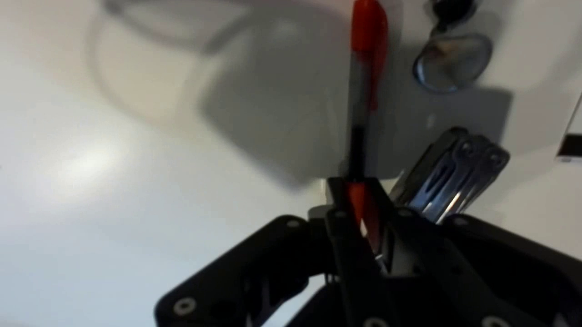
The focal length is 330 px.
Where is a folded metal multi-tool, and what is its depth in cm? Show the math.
Pixel: (450, 172)
Edge pixels: (424, 152), (474, 199)
Size in the image = sqrt((474 - 424)^2 + (199 - 152)^2) = 69 px
Actual size: about 3.3 cm
Distance = focal length * actual size / size in the image = 330 * 3.3 / 69 = 15.8 cm
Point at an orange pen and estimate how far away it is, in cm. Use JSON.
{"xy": [359, 91], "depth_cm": 15.2}
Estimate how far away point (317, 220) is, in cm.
13.3
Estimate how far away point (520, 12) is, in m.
0.14
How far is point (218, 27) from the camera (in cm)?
14.6
